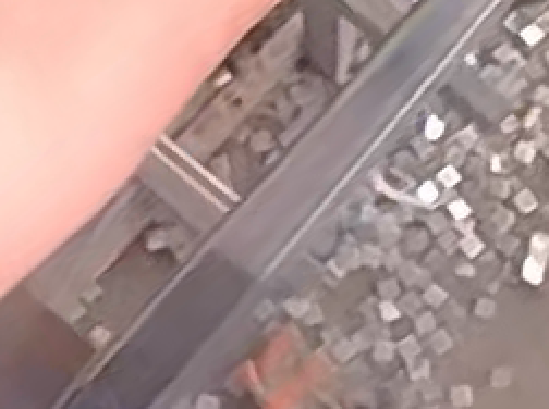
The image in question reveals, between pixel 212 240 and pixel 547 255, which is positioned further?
pixel 547 255

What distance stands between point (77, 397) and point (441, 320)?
93.1 centimetres

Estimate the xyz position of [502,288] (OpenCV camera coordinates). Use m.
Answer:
(0.257, 0.095, 1.493)

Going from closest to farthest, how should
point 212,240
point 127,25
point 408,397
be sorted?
point 127,25 < point 212,240 < point 408,397

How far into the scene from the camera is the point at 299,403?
4.708ft

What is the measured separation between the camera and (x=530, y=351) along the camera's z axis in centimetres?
148.1

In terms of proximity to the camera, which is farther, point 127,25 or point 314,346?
point 314,346

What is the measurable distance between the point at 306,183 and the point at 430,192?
0.902 metres

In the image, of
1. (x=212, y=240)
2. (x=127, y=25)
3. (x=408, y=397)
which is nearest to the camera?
(x=127, y=25)

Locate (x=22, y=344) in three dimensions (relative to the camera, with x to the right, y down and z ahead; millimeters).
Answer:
(-120, 67, 649)

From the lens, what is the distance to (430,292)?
148.6 centimetres

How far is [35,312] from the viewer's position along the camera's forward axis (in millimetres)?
653

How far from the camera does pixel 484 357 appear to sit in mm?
1480

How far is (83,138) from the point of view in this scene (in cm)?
44.7

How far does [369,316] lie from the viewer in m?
1.479

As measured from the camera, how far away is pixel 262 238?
0.607 m

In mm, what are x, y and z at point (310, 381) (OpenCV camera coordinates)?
(39, 192, 1446)

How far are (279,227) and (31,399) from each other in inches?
5.76

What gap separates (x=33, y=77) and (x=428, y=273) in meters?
1.095

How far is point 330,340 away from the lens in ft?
4.825

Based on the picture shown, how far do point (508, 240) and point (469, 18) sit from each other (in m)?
0.895

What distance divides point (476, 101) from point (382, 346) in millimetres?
303
